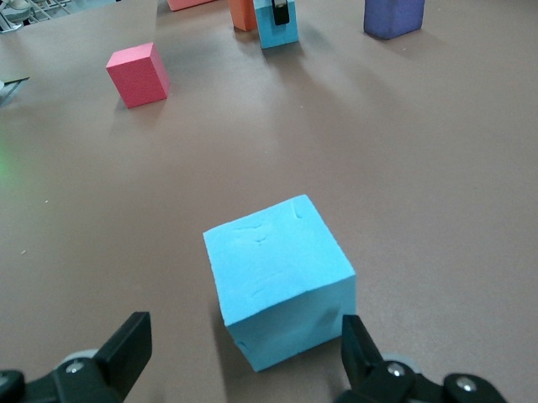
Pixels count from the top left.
* **wrist-cam vertical offset from the gripper axis to the blue block seen at <389, 18>:** 273 mm up
* **the blue block seen at <389, 18> depth value:** 430 mm
* **L/R of the blue block seen at <389, 18> w.r.t. gripper:** Right
